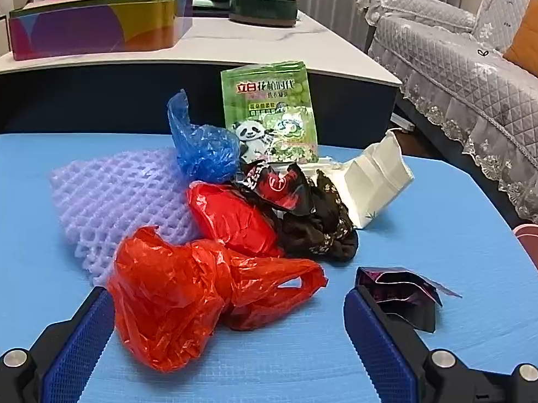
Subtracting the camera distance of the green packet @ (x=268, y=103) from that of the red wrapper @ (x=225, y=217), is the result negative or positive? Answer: Negative
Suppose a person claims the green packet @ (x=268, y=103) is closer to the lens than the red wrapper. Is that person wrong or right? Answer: Wrong
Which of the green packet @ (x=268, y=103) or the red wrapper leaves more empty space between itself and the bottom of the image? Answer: The green packet
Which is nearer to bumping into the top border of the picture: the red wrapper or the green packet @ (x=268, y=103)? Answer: The green packet
